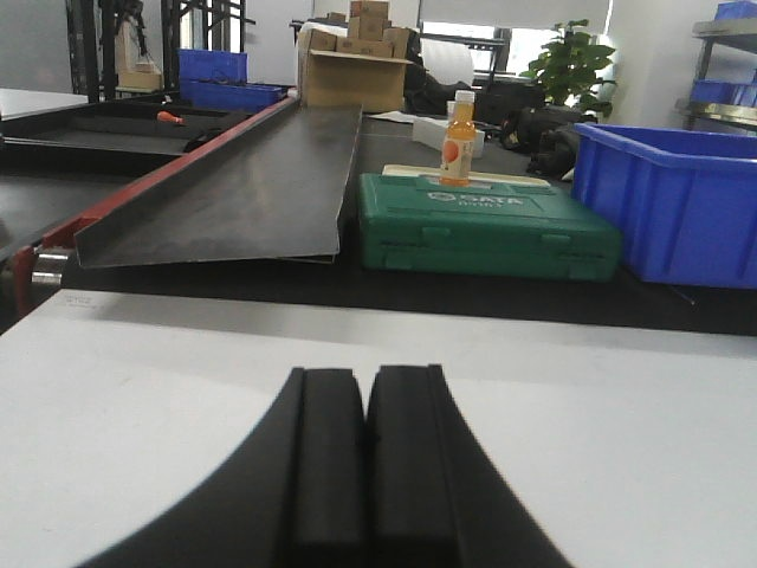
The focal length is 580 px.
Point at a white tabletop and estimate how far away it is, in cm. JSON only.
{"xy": [155, 391], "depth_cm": 52.8}
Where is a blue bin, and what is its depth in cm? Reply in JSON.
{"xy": [673, 201], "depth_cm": 74.8}
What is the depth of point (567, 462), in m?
0.48
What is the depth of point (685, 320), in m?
0.75
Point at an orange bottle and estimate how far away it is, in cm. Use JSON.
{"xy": [460, 140], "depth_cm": 118.2}
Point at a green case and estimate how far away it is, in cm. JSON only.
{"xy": [485, 234], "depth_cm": 74.9}
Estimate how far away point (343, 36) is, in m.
2.73
